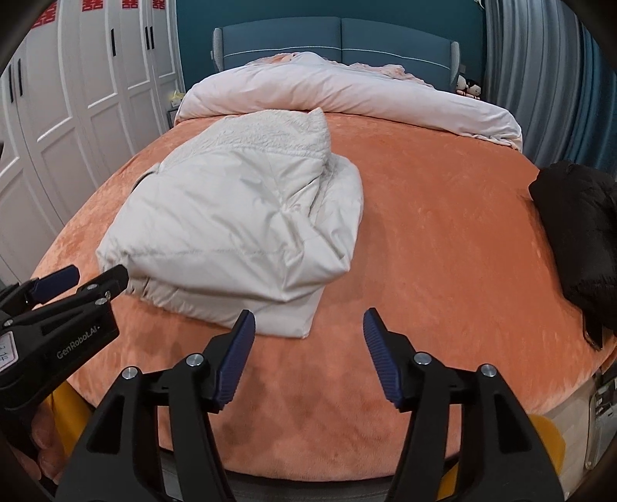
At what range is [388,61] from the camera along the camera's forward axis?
1256 mm

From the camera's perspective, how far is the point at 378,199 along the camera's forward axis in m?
0.372

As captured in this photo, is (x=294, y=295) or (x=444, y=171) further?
(x=444, y=171)

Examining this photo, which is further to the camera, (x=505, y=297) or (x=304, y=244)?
(x=505, y=297)

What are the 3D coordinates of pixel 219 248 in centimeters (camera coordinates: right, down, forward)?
(-6.4, -0.1, 16.3)

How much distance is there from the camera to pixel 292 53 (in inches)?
46.07

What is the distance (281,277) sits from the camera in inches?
6.78

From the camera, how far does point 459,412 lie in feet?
0.449

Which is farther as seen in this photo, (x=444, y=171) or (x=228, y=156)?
(x=444, y=171)

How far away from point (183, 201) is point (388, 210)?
289 mm

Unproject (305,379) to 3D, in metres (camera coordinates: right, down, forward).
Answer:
(-0.002, 0.109, 0.180)

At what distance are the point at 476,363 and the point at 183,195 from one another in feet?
1.026

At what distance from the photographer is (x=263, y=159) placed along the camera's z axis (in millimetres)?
220

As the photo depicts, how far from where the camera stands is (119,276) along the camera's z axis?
143 millimetres

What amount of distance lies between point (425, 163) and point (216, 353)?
0.583 metres

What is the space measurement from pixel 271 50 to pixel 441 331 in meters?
1.950

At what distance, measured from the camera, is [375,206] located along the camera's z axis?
357mm

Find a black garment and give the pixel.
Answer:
[578, 232]
